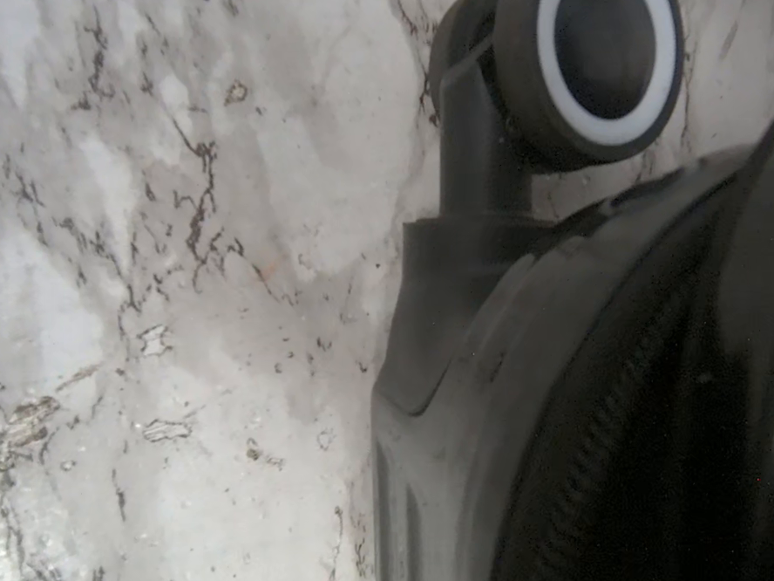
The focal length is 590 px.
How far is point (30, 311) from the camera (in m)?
0.143
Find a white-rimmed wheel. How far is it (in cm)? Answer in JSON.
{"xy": [590, 50], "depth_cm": 13.5}
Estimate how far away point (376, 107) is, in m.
0.170
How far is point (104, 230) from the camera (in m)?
0.147
